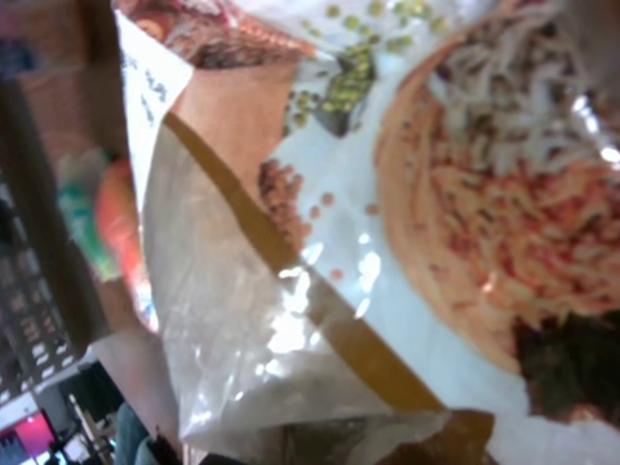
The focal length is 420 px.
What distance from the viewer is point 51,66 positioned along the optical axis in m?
0.200

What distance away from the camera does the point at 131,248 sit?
0.196m

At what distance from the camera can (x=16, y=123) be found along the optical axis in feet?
1.459

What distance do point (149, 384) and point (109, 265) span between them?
24.4cm

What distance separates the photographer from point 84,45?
0.665 feet

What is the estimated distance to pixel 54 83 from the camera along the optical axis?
315mm

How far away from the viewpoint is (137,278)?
0.645 feet

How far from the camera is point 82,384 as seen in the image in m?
2.680

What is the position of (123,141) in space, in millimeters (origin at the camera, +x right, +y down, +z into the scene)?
(-102, -50, 237)

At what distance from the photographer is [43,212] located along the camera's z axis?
477 mm

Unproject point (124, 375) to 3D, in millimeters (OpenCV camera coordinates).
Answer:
(-237, 184, 554)

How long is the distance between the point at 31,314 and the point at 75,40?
392 millimetres

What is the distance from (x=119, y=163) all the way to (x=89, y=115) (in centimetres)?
8.7

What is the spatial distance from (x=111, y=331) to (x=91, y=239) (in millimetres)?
311

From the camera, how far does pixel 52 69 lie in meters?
0.201

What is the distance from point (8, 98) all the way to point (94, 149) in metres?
0.253

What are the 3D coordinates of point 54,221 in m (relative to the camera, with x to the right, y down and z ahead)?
(-0.285, -0.012, 0.487)
